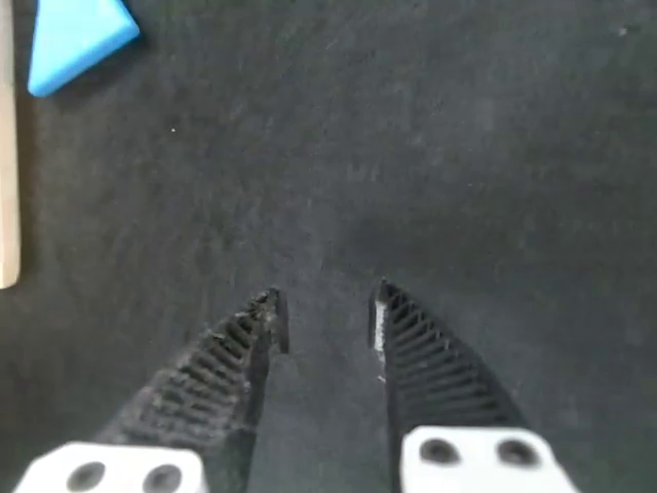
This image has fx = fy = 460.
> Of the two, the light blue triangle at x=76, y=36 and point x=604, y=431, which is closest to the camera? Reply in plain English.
Between the light blue triangle at x=76, y=36 and point x=604, y=431, the one more in the foreground is the light blue triangle at x=76, y=36.
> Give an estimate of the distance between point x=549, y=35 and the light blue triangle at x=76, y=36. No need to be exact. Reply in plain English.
A string stretched from point x=549, y=35 to the light blue triangle at x=76, y=36 would measure 13 centimetres.
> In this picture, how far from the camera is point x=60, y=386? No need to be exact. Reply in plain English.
The depth at point x=60, y=386 is 16 centimetres.
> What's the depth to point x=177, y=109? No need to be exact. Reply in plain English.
In camera coordinates, point x=177, y=109 has a depth of 14 centimetres.
